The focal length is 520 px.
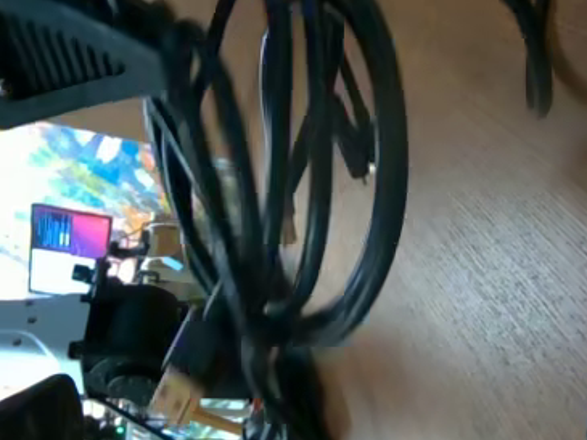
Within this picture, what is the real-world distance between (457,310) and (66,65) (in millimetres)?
203

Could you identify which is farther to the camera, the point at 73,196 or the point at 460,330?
the point at 73,196

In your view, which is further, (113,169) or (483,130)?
(113,169)

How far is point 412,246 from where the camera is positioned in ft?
1.03

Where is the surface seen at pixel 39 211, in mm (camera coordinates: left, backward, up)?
(1159, -2506, 40)

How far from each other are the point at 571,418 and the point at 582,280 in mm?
52

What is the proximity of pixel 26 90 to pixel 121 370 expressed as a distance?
254 millimetres

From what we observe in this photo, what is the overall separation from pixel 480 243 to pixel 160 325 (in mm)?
261

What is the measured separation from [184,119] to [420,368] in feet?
0.62

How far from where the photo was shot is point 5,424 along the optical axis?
0.08 metres

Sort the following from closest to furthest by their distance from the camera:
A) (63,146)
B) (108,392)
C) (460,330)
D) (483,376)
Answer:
(483,376) < (460,330) < (108,392) < (63,146)

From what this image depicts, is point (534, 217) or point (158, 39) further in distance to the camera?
point (534, 217)

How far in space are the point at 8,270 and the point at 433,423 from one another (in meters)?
2.79

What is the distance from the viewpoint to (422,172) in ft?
1.04

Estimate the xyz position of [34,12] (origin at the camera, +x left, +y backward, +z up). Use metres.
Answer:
(0.079, -0.167, 0.064)

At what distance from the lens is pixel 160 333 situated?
1.338 ft

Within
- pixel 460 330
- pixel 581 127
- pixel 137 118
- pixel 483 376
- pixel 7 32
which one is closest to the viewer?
pixel 7 32

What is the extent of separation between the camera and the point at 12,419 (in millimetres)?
80

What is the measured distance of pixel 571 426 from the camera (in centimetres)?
18.3

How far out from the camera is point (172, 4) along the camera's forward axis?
2.663ft

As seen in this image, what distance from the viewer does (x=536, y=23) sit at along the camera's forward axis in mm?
239

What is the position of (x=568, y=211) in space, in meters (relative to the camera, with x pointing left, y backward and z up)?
(-0.112, -0.202, 0.004)

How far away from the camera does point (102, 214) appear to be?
2.61 metres
